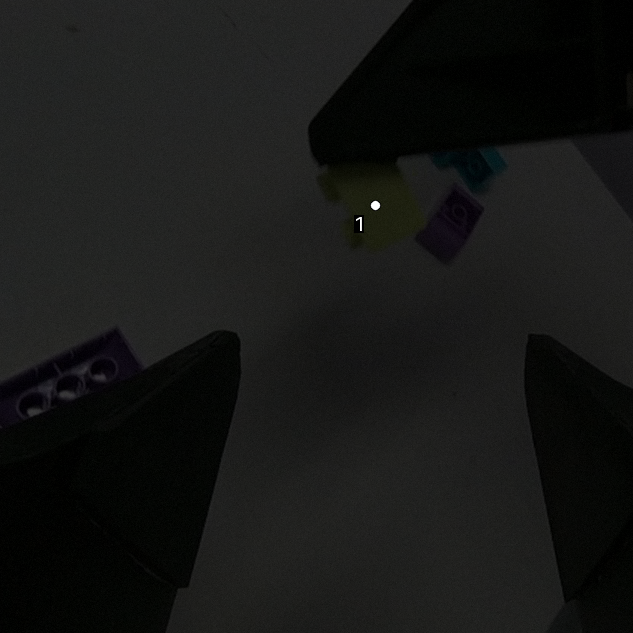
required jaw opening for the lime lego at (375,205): 20mm
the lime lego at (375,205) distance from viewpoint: 176mm
